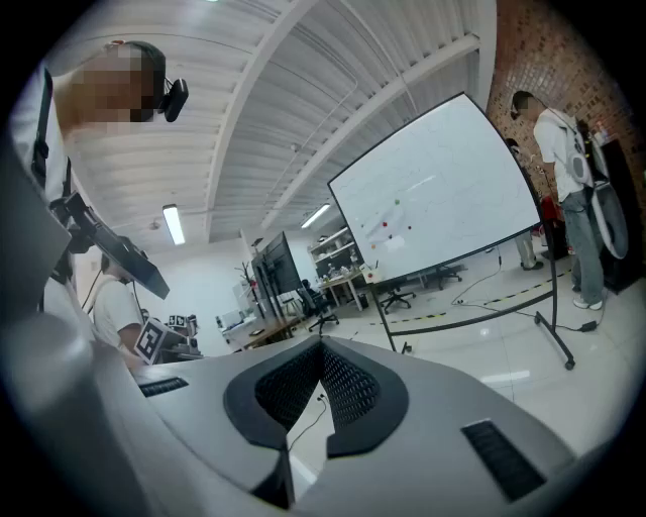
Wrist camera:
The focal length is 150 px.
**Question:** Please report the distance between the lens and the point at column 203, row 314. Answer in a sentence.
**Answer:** The z-distance from the camera to the point at column 203, row 314 is 260.7 centimetres.

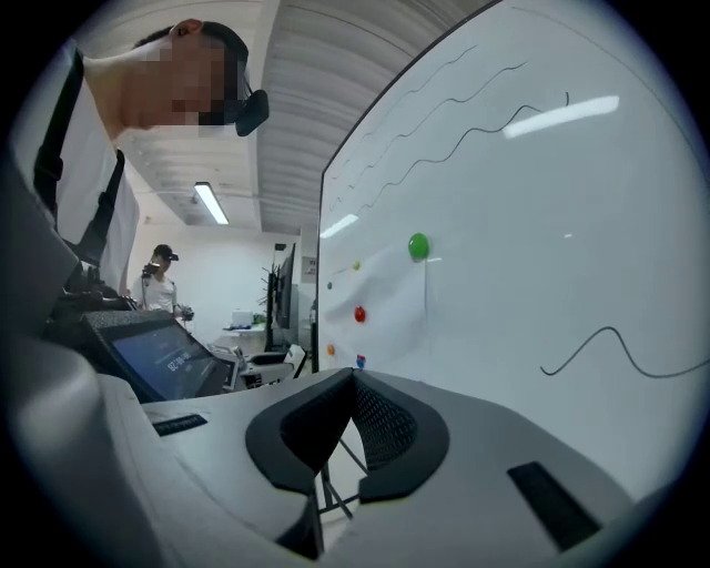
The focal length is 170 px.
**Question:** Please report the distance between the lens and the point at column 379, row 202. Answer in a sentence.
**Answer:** The z-distance from the camera to the point at column 379, row 202 is 27.9 centimetres.

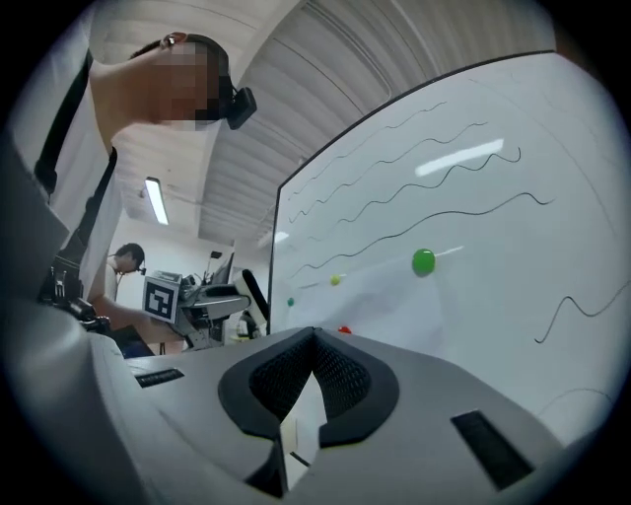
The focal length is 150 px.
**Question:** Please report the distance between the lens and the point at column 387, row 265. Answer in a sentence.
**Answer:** The z-distance from the camera to the point at column 387, row 265 is 21.0 centimetres.

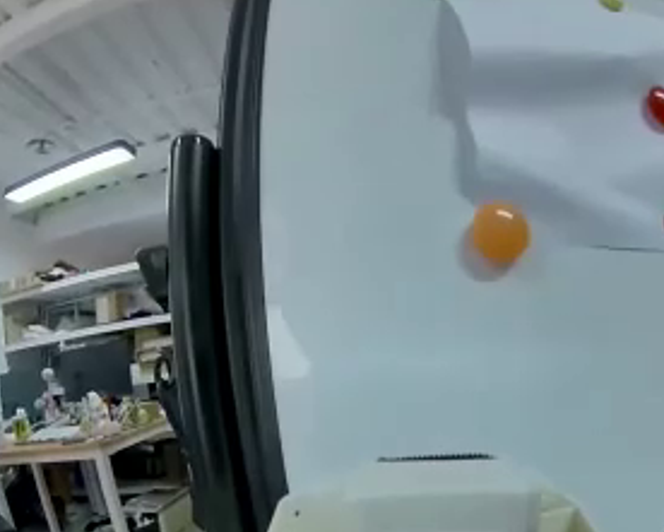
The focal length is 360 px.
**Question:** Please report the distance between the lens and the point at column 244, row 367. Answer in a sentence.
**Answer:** The z-distance from the camera to the point at column 244, row 367 is 16.3 centimetres.

